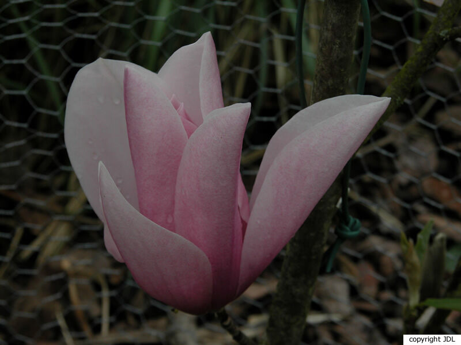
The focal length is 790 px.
Input: Give the depth of the green leaf @ (411, 269) relative to the camera. In centimeters, please. Roughly is fine. Format: JSON
Output: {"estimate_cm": 42}
Input: how far away is the pink magnolia flower @ (196, 173) from the camera in this shot
In centimeters, please. Roughly is fine. Format: JSON
Output: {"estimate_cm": 29}
Input: What's the camera depth reading for the green wire tie @ (342, 236)? In centimeters, please. Roughly is fine. Format: JSON
Output: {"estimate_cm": 38}
